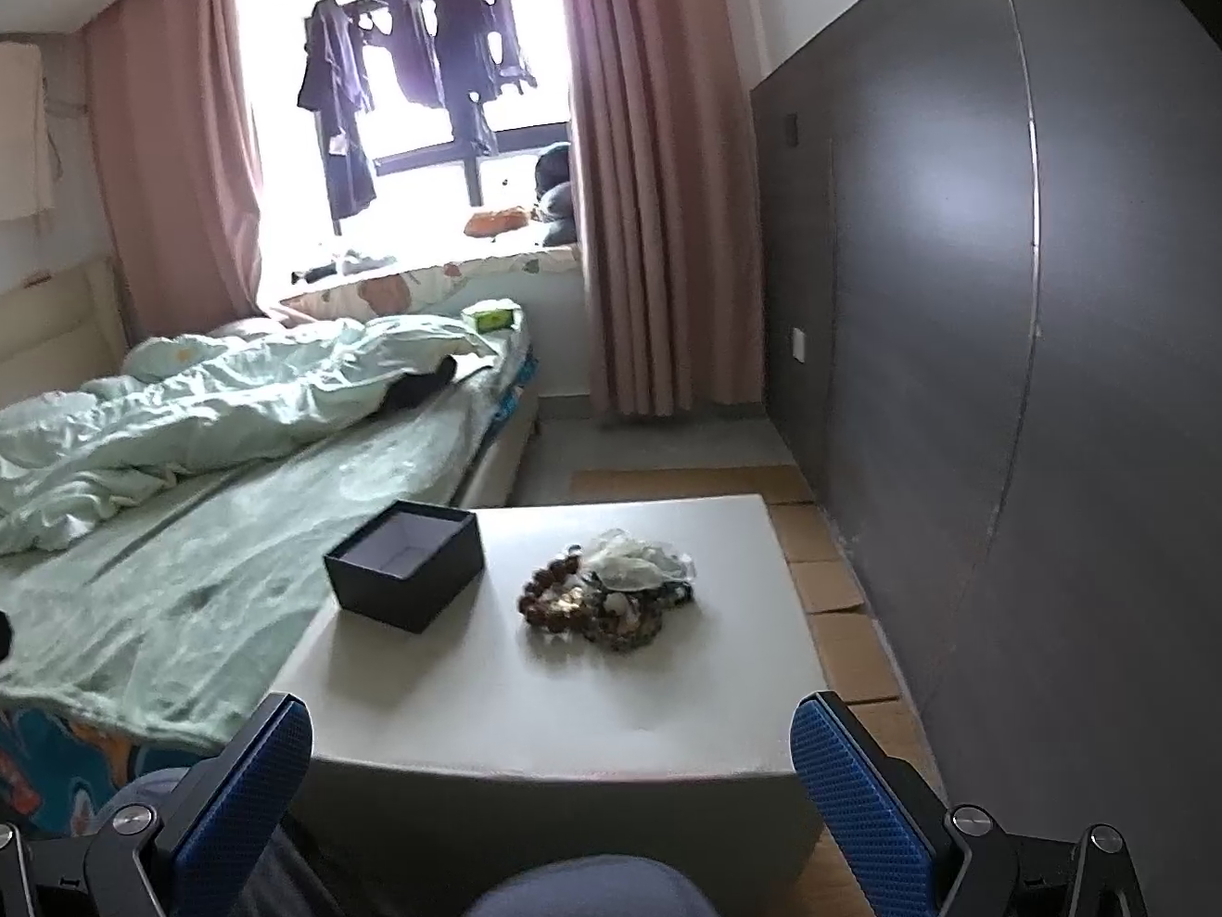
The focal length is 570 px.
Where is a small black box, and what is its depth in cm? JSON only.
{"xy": [383, 584], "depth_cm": 47.3}
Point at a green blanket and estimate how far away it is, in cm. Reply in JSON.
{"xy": [131, 438], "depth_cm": 91.0}
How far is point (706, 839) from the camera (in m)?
0.34
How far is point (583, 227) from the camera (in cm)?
164.5
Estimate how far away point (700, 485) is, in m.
1.57
